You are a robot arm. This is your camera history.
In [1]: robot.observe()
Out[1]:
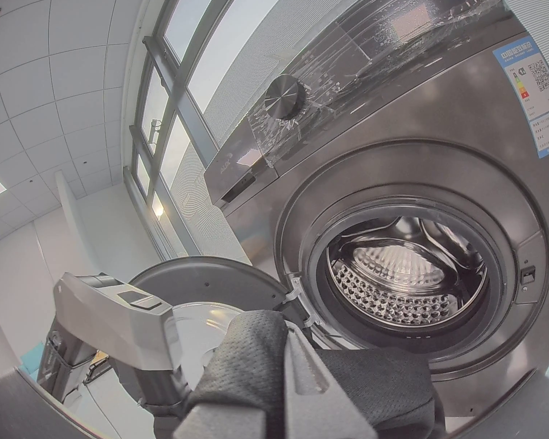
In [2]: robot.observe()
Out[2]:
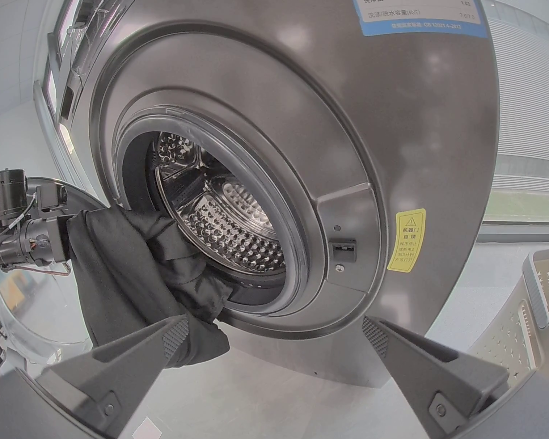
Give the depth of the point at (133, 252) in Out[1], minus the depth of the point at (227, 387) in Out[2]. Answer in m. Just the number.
2.7
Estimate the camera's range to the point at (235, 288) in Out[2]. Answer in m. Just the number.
0.3
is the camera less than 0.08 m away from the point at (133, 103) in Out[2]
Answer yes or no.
No
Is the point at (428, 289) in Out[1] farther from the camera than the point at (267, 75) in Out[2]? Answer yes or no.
Yes
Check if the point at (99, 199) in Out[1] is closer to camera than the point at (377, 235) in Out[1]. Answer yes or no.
No
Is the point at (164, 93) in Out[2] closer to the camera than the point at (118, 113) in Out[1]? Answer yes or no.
Yes
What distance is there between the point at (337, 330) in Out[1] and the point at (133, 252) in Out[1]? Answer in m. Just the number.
4.1
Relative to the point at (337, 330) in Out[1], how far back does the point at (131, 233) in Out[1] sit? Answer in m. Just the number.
2.9
